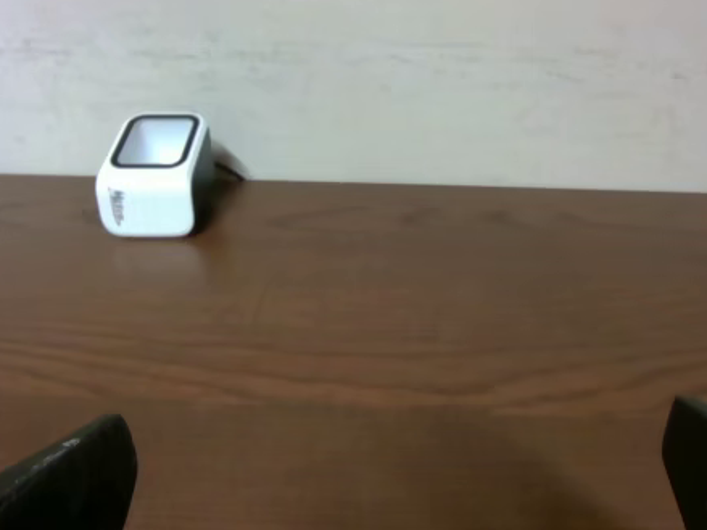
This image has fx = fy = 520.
Q: Is the separation between point (430,47) and the camera under 30 centimeters? Write 1 for yes and 0 for no.
A: 0
Q: From the camera, how far is point (702,97)? Report lengths in centimeters.
A: 52.2
Q: In three-dimensional space, how far apart are point (405,319) and point (430,47)? Report lengths in centimeters.
A: 29.9
Q: Depth to point (405,319), please. Report lengths in centimeters.
A: 39.1
